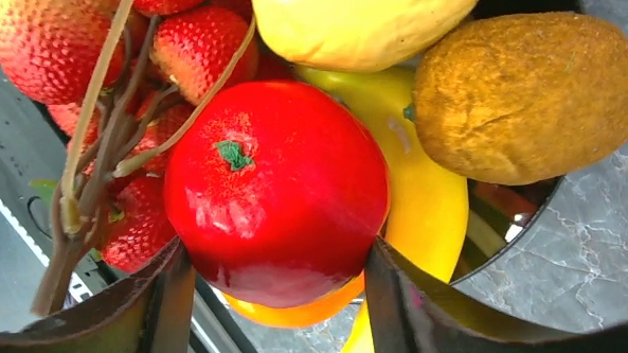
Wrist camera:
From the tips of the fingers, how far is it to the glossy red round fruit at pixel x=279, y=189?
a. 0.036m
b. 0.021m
a. 0.036m
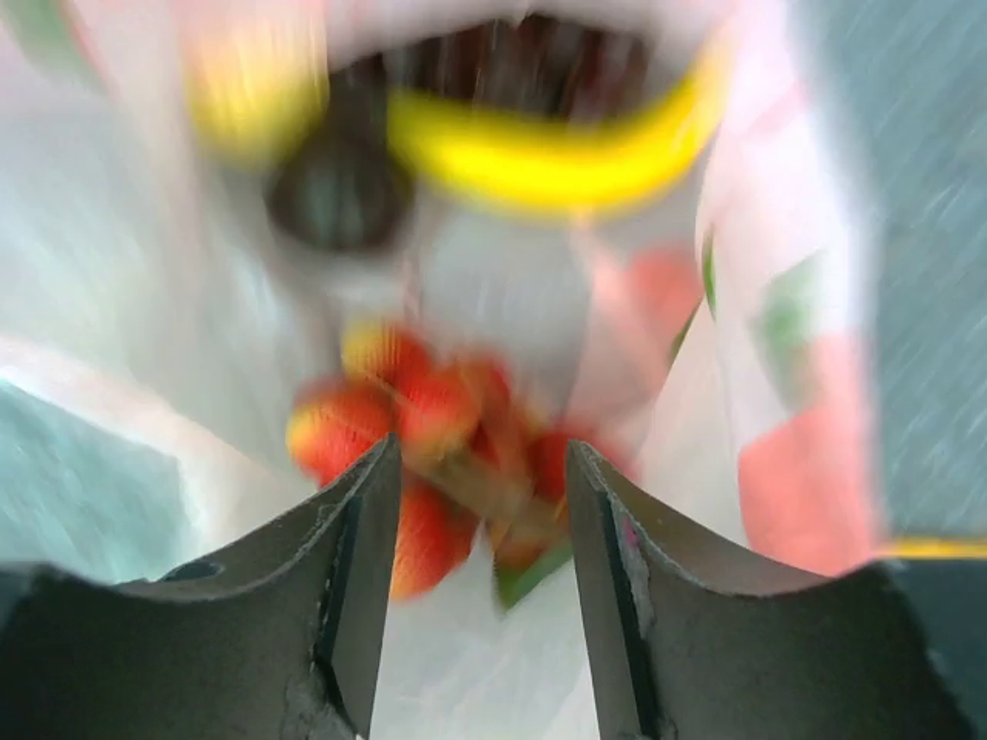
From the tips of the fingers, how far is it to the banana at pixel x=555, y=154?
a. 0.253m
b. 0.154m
b. 0.154m
